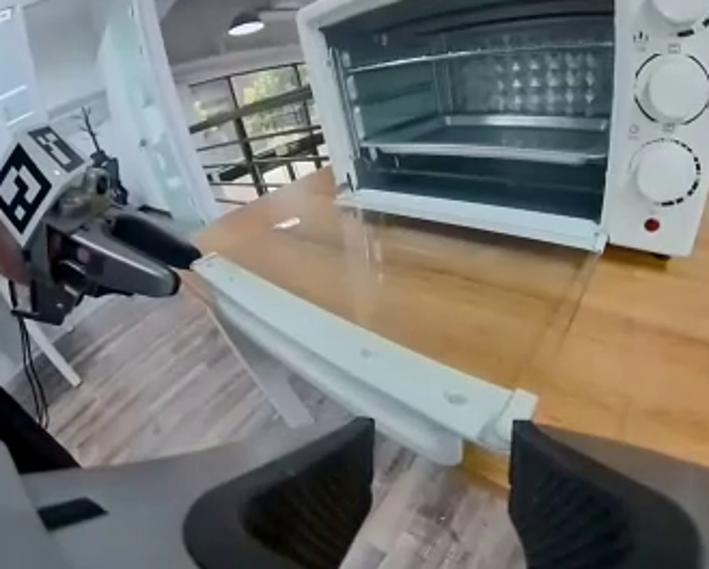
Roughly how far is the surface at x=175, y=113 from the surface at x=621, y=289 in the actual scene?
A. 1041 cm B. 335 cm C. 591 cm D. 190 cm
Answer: B
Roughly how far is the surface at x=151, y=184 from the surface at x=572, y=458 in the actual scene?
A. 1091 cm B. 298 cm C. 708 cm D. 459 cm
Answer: D
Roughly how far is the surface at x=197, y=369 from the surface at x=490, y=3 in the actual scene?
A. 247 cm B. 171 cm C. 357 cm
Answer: B
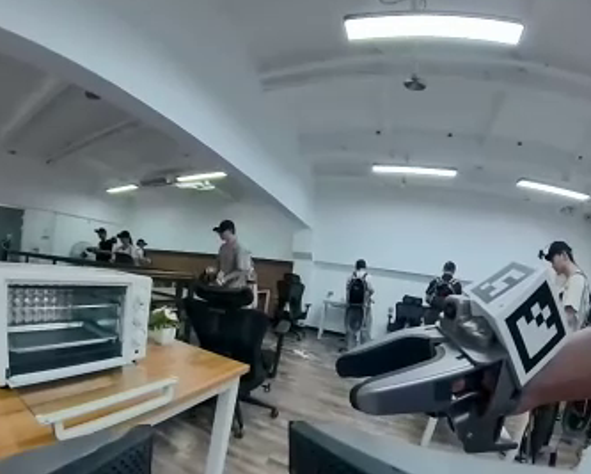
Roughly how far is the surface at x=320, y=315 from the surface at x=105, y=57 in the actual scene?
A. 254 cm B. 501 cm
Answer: B
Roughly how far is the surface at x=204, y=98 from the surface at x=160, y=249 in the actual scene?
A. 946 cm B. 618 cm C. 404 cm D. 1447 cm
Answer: C
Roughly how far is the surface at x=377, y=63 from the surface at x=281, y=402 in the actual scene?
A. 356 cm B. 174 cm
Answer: A
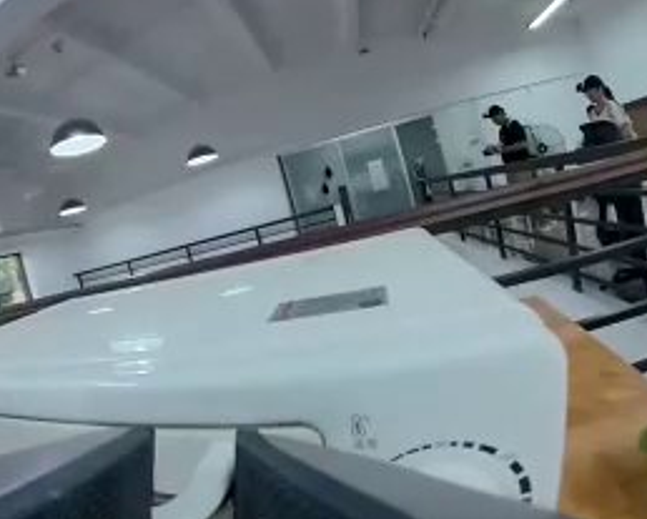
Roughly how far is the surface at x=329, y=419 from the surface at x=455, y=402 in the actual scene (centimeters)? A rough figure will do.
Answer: 4 cm
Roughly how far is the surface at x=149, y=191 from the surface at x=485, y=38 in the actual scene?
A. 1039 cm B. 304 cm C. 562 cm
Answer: C
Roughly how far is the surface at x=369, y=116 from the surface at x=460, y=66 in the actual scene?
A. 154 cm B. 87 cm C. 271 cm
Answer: A
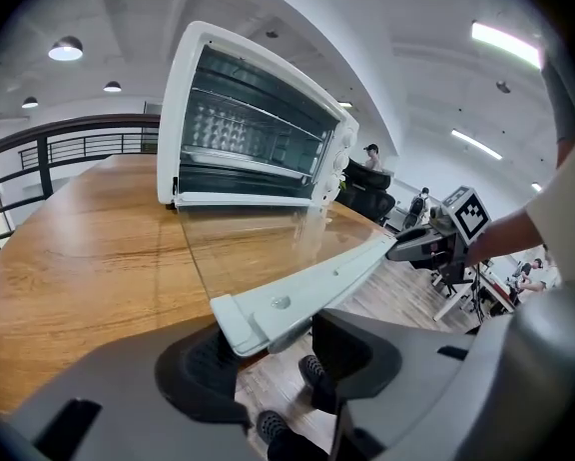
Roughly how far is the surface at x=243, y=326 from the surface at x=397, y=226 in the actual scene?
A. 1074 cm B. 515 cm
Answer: B
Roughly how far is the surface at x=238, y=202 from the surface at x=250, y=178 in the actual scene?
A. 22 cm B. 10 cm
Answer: B
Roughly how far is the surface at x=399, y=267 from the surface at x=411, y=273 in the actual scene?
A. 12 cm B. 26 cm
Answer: B
